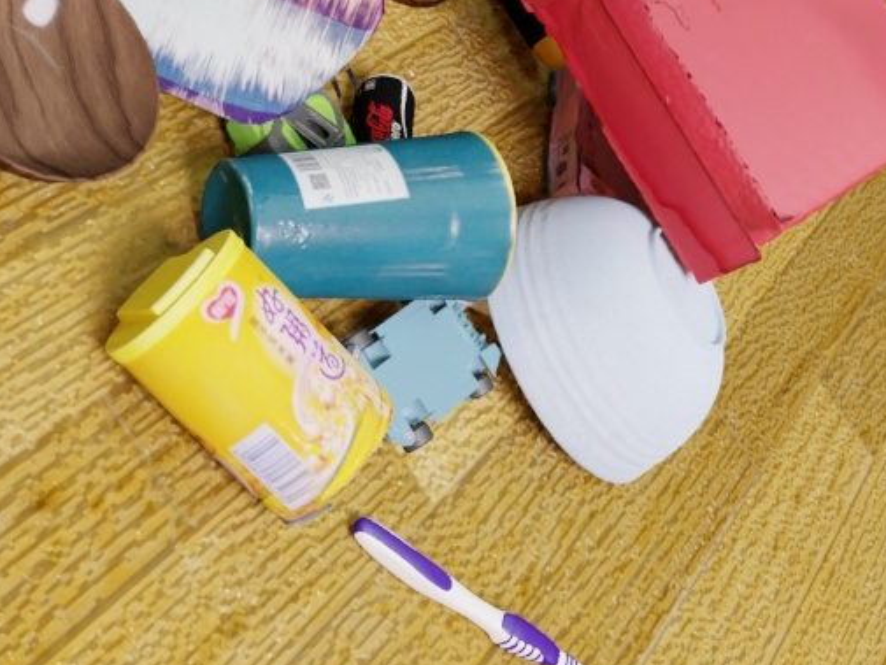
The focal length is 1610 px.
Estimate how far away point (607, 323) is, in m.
0.772
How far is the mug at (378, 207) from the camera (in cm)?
70.1
